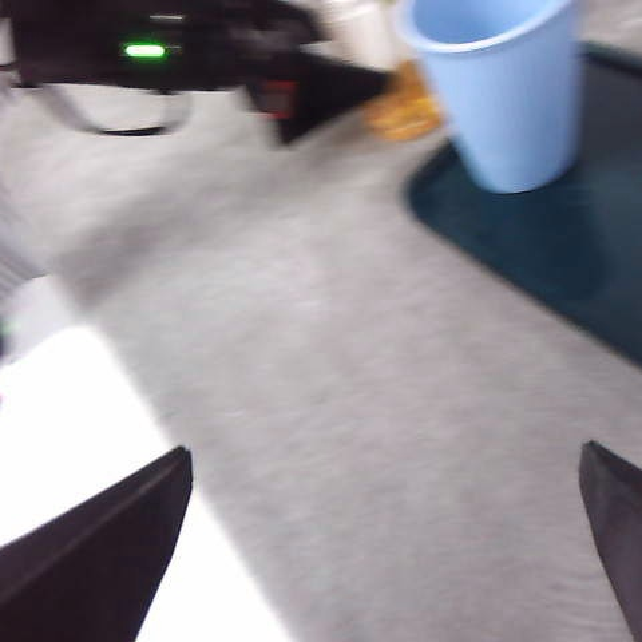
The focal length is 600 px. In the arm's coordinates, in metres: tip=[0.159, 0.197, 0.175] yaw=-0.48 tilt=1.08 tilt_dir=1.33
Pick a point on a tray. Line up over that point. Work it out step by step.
Tray: at (622, 246)
Where the gripper would land: (542, 620)
Error right in the image ≈ 0.069 m
Error up in the image ≈ 0.166 m
Image right, in the arm's axes = (cos(yaw), sin(yaw)) = (cos(-0.48), sin(-0.48)) = (0.887, -0.462)
Image up, in the arm's axes = (-sin(yaw), cos(yaw)) = (0.462, 0.887)
Move = error right × image right + error up × image up = 0.069 × (0.887, -0.462) + 0.166 × (0.462, 0.887) = (0.138, 0.115) m
Target = tip + move = (0.159, 0.197) + (0.138, 0.115) = (0.297, 0.312) m
Distance to move = √(0.138² + 0.115²) = 0.180 m
Lined up to begin with (within 0.02 m)? 0.180 ≥ 0.02, so no
